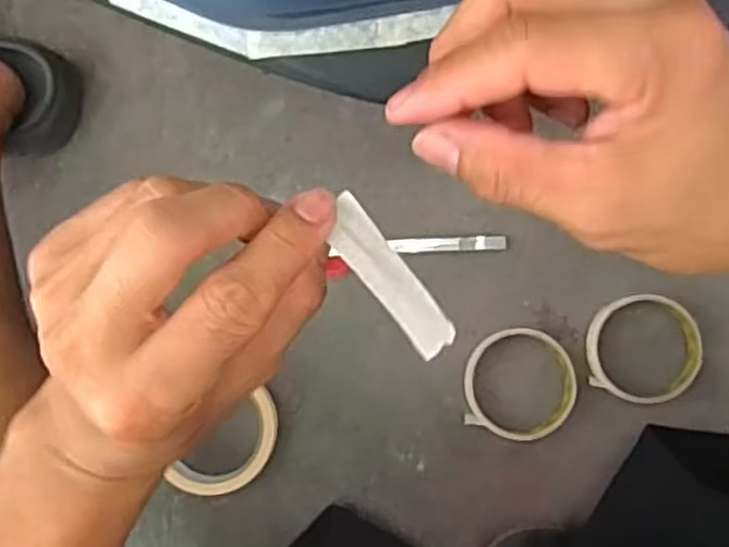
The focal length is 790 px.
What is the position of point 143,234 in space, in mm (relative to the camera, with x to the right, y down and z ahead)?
(-61, -11, 220)

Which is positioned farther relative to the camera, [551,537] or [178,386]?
[551,537]

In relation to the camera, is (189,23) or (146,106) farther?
(146,106)

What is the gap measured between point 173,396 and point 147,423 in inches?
0.46

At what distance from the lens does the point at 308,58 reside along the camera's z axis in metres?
0.443

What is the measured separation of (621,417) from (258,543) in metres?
0.303

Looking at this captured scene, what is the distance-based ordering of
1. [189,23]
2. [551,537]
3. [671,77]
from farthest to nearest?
[551,537]
[189,23]
[671,77]

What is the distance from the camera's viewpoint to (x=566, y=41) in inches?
8.37

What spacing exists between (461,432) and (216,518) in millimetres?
203

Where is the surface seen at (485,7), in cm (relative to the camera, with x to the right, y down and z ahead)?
(3.6, -8.0, 23.7)

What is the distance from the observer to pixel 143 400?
0.228 meters

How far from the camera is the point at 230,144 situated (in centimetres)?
64.3

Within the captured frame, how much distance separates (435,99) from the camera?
9.09 inches

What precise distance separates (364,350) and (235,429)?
117 millimetres

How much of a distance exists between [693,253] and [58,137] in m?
0.512

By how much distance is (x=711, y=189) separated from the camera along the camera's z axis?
230 mm

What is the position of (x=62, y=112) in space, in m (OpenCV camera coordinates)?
(-0.231, -0.123, 0.614)

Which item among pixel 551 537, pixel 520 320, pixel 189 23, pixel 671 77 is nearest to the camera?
pixel 671 77

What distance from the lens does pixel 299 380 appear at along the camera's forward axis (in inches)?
24.71

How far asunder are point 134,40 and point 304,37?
0.264m

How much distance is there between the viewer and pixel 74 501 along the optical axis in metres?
0.287

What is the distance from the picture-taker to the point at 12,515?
0.962 feet

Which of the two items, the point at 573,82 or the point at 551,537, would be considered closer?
the point at 573,82
